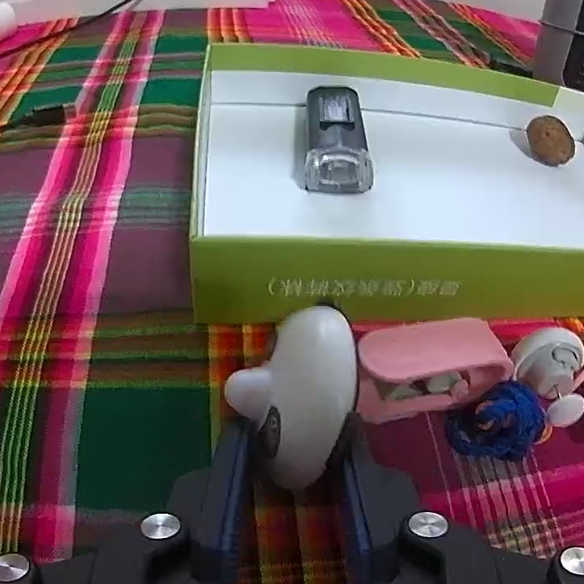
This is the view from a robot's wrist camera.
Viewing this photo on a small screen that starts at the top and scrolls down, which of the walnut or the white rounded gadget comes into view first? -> the walnut
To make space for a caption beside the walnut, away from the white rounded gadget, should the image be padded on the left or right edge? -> right
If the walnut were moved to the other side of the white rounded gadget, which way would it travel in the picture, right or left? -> left
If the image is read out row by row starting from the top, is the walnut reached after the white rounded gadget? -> no
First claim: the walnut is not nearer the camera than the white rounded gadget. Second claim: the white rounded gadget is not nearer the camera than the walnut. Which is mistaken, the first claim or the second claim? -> the second claim
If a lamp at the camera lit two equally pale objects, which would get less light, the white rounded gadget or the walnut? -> the walnut
